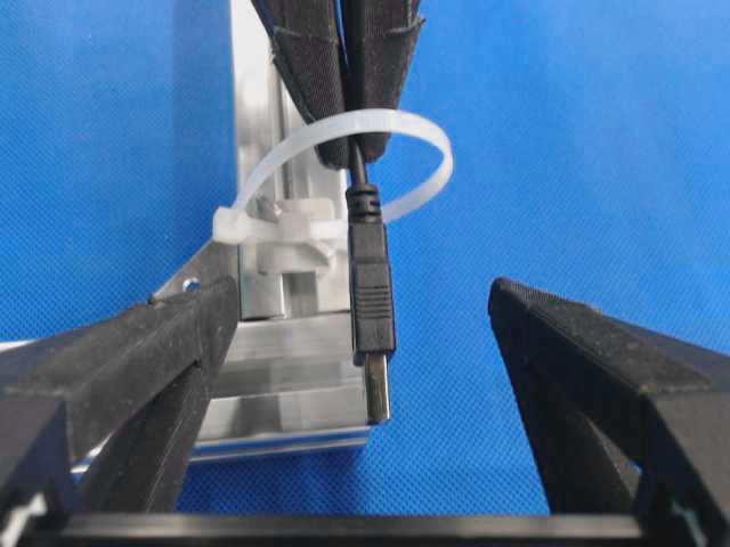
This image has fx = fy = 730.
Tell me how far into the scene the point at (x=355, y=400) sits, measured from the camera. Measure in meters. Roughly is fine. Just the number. 0.17
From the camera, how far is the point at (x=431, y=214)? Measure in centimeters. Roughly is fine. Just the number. 22
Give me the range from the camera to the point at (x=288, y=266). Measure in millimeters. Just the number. 180
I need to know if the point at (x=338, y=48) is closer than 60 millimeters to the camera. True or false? false
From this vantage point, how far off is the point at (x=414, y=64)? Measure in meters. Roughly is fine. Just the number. 0.25
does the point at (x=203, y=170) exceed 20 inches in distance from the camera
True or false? false
